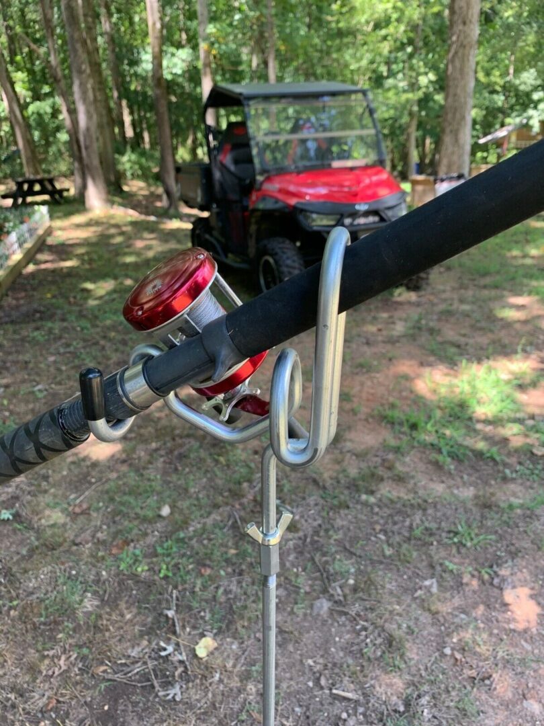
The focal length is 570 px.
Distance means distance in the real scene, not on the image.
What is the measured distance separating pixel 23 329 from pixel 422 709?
452 centimetres

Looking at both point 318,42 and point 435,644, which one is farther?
point 318,42

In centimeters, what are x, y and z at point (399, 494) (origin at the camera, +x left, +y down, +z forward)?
(-63, 65, 281)

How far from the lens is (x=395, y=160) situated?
22.2 meters

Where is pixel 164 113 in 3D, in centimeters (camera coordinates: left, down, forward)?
(194, -452, 1036)

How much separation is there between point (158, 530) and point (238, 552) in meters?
0.41

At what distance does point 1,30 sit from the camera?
18.6 metres

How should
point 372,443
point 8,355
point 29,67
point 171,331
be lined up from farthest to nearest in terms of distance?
point 29,67, point 8,355, point 372,443, point 171,331

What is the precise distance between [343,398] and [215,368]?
298 cm

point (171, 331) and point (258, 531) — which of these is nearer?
point (171, 331)

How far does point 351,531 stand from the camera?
260 cm

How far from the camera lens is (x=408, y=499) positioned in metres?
2.77

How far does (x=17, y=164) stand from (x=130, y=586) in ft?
58.6

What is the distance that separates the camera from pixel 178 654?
6.86 ft

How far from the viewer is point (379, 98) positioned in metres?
13.9

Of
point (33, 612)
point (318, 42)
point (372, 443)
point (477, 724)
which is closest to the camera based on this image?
point (477, 724)

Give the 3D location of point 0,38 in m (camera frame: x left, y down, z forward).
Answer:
(9.06, -10.80, 19.03)

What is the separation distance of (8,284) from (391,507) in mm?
5355

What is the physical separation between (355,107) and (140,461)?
168 inches

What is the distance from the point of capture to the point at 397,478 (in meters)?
2.93

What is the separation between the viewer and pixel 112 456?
10.6 feet

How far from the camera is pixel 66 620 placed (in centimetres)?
223

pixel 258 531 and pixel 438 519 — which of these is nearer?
pixel 258 531
